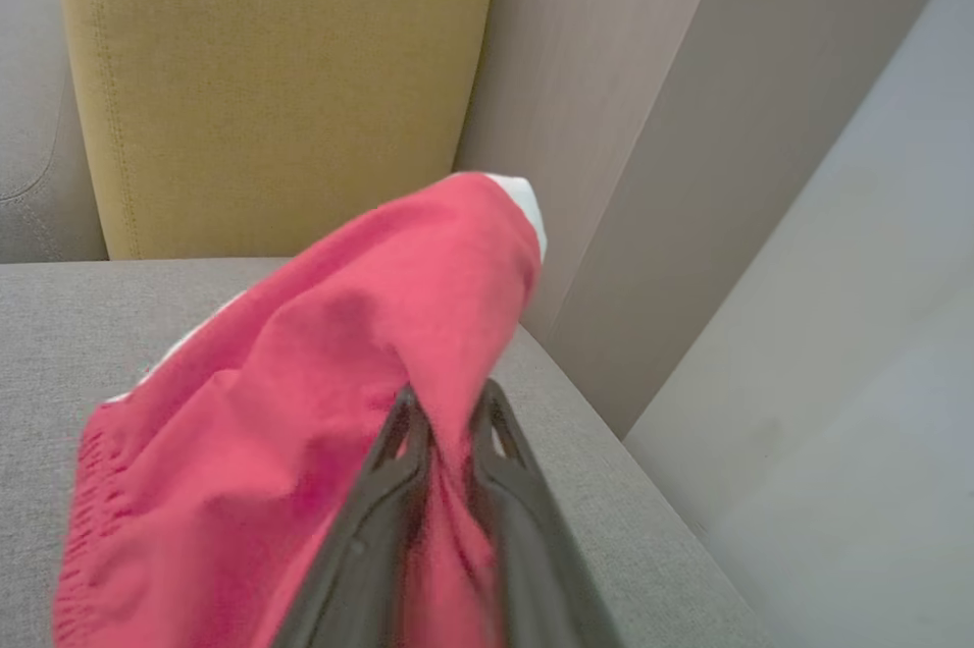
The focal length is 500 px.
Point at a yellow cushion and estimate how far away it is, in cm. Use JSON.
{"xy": [270, 91], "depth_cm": 35.8}
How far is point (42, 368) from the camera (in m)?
0.229
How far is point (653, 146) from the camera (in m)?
0.327
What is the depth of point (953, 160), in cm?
33.8
